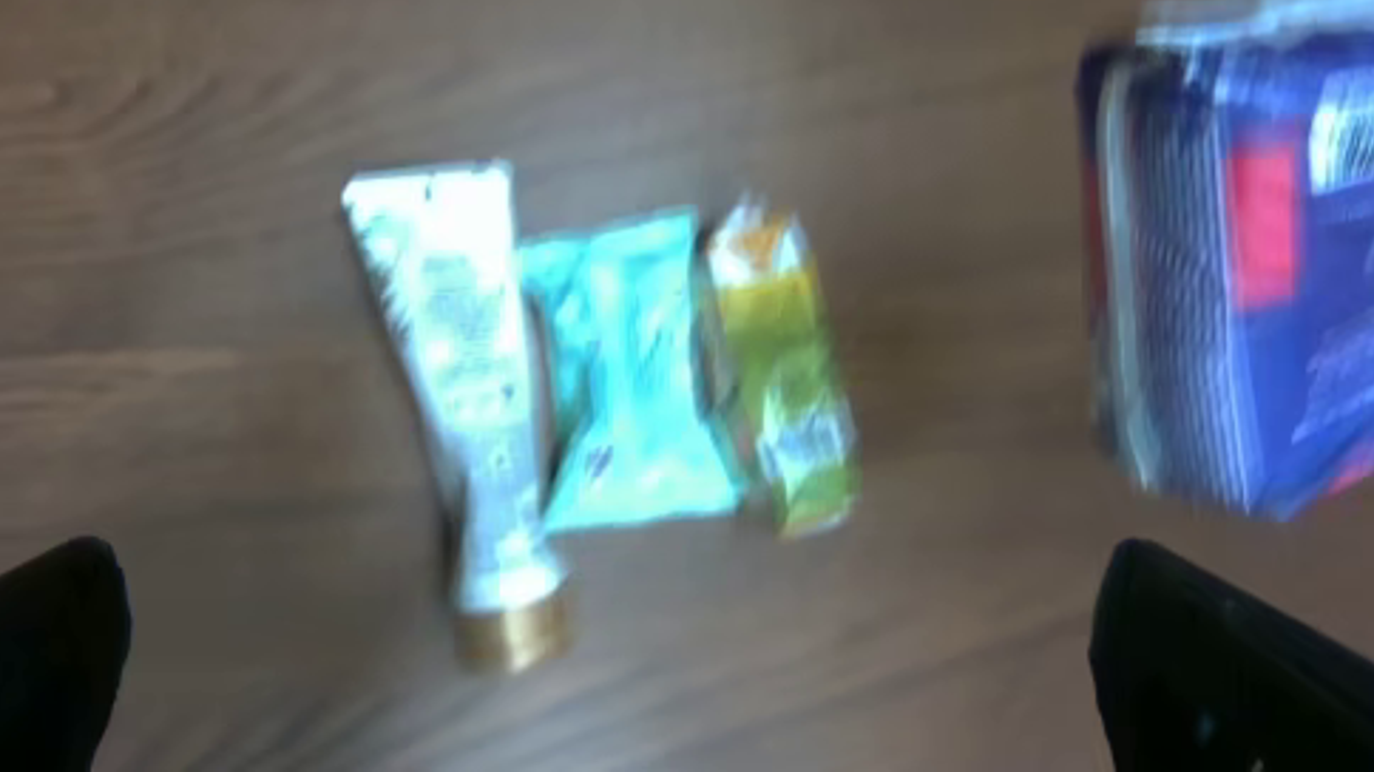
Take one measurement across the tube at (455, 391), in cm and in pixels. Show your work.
Physical span ≈ 21.5 cm
Edges: (424, 168), (494, 668)
Span in pixels = √((494 - 424)² + (668 - 168)²) = 505 px
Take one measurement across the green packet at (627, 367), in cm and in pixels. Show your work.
Physical span ≈ 13.4 cm
Edges: (611, 227), (646, 520)
Span in pixels = √((646 - 611)² + (520 - 227)²) = 295 px
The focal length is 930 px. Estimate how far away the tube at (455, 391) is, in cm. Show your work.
Distance from the camera = focal length · physical span / span in pixels = 930 · 21.5 / 505 = 39.6 cm
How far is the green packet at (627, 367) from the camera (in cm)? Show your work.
Distance from the camera = focal length · physical span / span in pixels = 930 · 13.4 / 295 = 42.2 cm
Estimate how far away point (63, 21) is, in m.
0.41
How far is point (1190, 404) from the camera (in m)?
0.22
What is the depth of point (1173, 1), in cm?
51.2
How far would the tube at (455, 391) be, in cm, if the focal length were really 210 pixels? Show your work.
Distance from the camera = focal length · physical span / span in pixels = 210 · 21.5 / 505 = 8.9 cm
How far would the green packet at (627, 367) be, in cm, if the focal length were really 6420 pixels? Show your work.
Distance from the camera = focal length · physical span / span in pixels = 6420 · 13.4 / 295 = 291.6 cm
